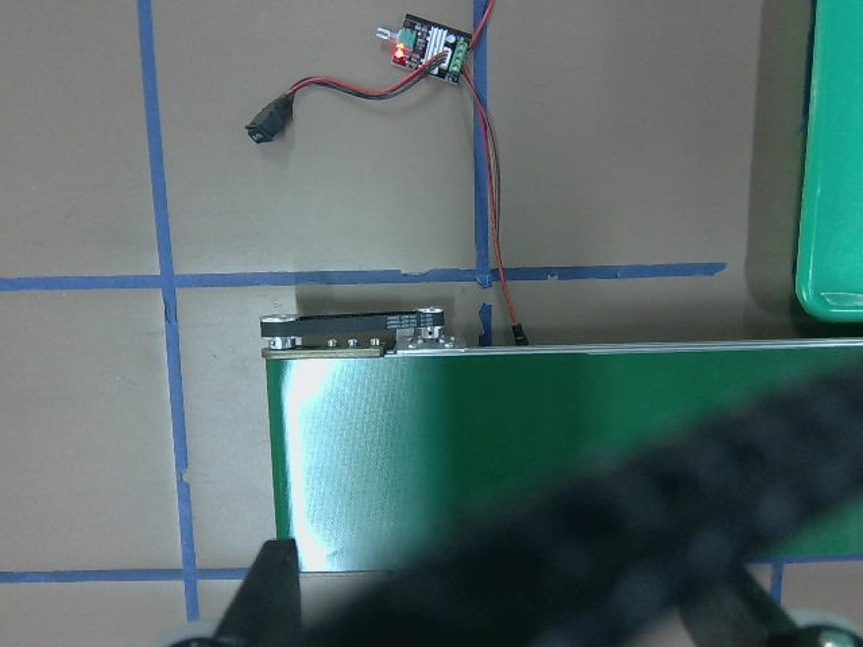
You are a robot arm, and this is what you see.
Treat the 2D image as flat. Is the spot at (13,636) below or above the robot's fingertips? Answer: The spot at (13,636) appears below the robot's fingertips in the 2D image.
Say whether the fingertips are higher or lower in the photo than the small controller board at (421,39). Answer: The fingertips are lower in the photo.
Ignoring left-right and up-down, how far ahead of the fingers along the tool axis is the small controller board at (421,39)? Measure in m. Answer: Around 0.314 m forward.
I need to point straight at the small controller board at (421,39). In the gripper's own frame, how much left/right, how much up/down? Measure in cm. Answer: You'd move 2.5 cm to the left and 22.8 cm up.
